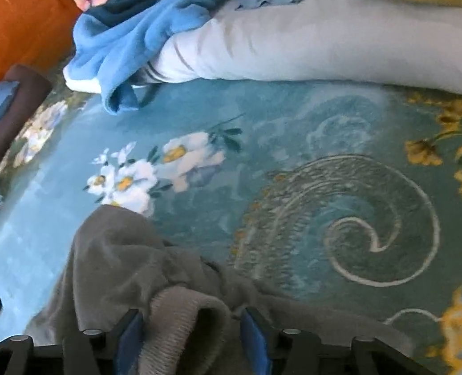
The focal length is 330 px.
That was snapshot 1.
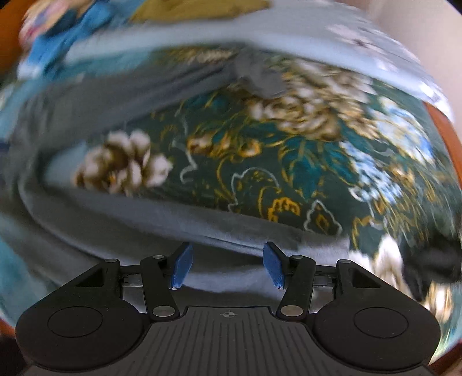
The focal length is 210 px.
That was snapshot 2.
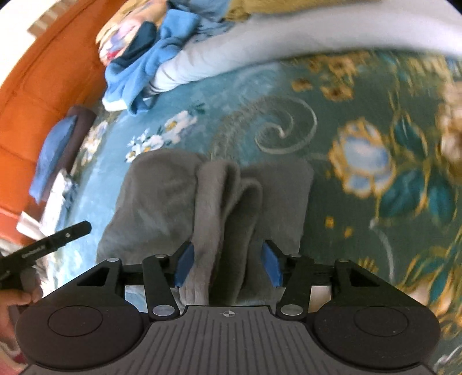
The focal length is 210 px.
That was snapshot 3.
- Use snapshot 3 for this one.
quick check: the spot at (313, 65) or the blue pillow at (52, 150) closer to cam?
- I'd say the spot at (313, 65).
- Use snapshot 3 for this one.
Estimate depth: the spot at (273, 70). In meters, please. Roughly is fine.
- Its depth is about 0.30m.
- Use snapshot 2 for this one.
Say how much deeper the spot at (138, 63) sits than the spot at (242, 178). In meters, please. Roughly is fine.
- 0.13m behind.
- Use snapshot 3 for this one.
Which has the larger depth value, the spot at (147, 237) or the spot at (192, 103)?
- The spot at (192, 103) is deeper.
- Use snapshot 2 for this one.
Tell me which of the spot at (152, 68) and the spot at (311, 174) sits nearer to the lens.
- I'd say the spot at (311, 174).
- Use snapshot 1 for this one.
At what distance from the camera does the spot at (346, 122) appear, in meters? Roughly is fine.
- That's 0.28m.
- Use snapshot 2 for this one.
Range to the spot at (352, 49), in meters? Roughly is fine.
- Depth: 0.40m.
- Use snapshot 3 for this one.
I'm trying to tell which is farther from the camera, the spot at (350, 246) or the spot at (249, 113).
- The spot at (249, 113) is further.
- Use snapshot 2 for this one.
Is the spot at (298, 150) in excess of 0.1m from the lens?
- yes
